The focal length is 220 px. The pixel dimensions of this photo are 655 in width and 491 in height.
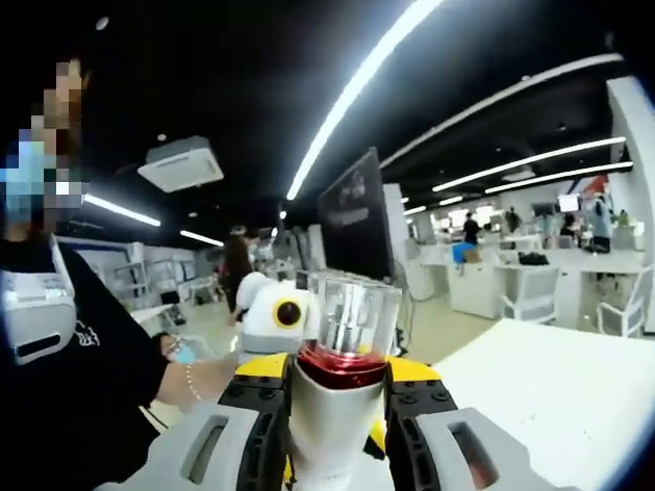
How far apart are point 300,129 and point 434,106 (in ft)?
5.720

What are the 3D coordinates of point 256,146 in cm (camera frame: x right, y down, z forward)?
(-97.0, -135.3, 266.4)

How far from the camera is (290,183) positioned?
4.234 meters

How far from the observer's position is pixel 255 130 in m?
2.313

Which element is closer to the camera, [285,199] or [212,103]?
[212,103]

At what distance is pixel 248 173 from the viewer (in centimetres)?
338.1

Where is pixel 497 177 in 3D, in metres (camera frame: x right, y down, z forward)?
(4.233, -1.805, 4.142)

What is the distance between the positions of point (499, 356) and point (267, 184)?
4.205 metres

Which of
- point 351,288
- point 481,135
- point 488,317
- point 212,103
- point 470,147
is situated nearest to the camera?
point 351,288

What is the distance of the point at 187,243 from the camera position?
197.87 inches

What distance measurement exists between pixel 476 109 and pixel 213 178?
3.512 m

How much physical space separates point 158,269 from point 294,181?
4122 millimetres

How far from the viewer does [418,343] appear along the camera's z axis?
7.194 ft

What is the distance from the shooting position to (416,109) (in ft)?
7.417

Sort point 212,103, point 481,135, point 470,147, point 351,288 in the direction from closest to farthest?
point 351,288 → point 212,103 → point 481,135 → point 470,147

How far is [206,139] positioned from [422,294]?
405.0 cm

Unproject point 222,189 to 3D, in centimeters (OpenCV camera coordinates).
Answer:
(-199.2, -106.7, 373.6)

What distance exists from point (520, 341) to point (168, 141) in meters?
3.351

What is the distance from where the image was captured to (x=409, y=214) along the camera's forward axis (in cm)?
533.3

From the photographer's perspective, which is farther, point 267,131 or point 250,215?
point 250,215

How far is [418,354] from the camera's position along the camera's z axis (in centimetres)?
197.4

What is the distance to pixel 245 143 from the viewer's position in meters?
2.506

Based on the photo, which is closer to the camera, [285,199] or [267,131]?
[267,131]
